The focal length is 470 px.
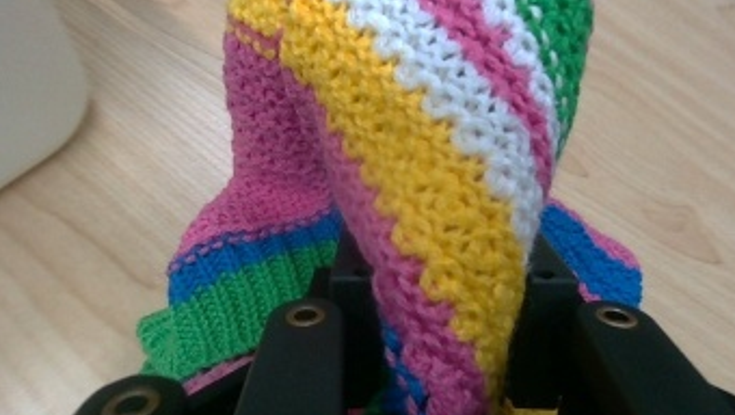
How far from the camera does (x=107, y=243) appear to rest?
0.163m

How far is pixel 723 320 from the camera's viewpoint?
0.186 metres

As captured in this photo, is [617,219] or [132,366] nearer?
[132,366]

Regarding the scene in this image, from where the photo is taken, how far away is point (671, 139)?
225 millimetres

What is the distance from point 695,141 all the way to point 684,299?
0.088m

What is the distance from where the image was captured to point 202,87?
196 mm

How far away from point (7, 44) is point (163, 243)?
0.071 meters

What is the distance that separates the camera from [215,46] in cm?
20.6

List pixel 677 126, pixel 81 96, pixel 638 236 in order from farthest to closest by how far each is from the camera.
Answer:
pixel 677 126 > pixel 638 236 > pixel 81 96

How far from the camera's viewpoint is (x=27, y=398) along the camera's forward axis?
0.139 m

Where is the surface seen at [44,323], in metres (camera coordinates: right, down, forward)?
(-0.101, 0.036, 0.149)

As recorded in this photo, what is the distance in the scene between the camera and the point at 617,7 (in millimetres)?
263

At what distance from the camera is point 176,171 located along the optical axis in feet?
0.584

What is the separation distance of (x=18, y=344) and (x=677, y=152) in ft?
0.909

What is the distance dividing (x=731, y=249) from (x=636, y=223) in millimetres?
47

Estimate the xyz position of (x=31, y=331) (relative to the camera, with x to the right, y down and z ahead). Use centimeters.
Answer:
(-10.4, 3.8, 14.7)

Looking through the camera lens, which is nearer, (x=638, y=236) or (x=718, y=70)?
(x=638, y=236)
